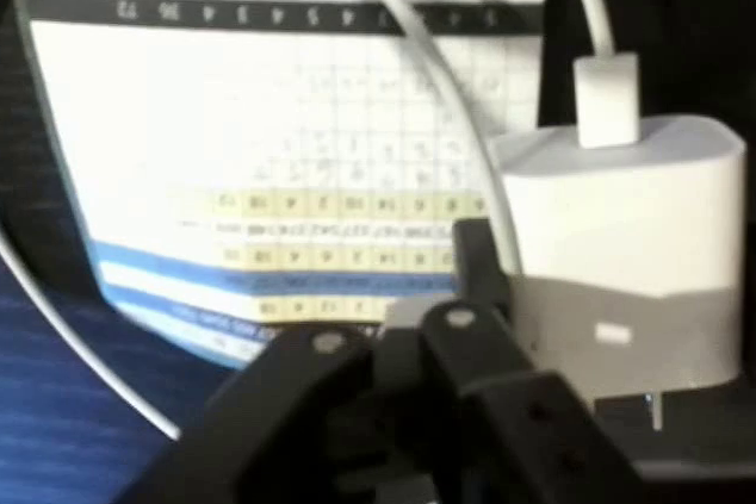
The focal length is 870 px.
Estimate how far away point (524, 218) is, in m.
0.155
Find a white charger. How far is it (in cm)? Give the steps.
Pixel: (624, 184)
Endpoints: (618, 55), (618, 396)
Apparent size = 396 - 55 = 341 px
Physical size ≈ 6.2 cm
Depth = focal length × physical size / apparent size = 870 × 6.2 / 341 = 15.8 cm
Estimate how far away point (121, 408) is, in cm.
23.1
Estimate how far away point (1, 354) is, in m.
0.226
